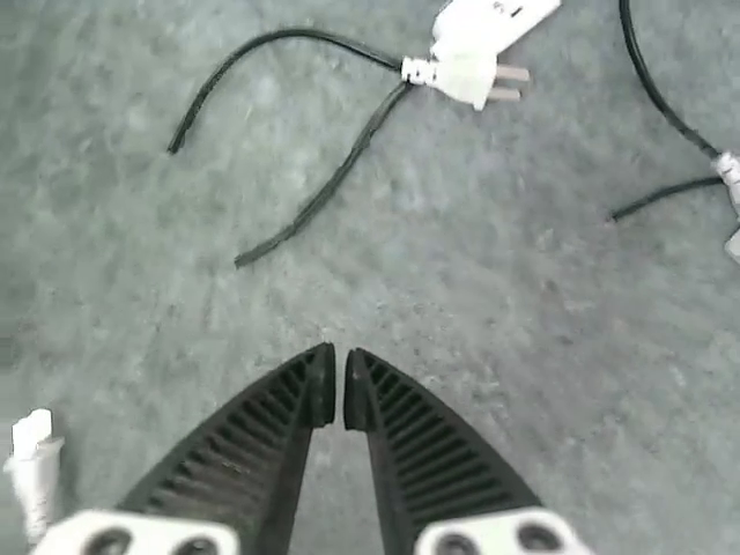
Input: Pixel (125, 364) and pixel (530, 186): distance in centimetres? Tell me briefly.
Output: distance from pixel (125, 364) to pixel (530, 186) is roughly 20.7 cm
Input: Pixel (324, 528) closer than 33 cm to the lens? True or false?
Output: true
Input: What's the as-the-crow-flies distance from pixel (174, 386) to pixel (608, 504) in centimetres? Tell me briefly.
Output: A straight line from pixel (174, 386) to pixel (608, 504) would be 22.7 cm long.
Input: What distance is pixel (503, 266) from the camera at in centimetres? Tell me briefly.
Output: The distance between the lens and pixel (503, 266) is 25.7 cm.
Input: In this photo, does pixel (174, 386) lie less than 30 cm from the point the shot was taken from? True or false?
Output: true
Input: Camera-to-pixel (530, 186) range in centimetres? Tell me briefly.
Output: The range from the camera to pixel (530, 186) is 25.6 cm.
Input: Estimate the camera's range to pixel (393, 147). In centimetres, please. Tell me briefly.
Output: The depth of pixel (393, 147) is 24.6 cm.
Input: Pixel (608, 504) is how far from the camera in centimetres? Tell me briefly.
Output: The range from the camera to pixel (608, 504) is 27.3 cm.
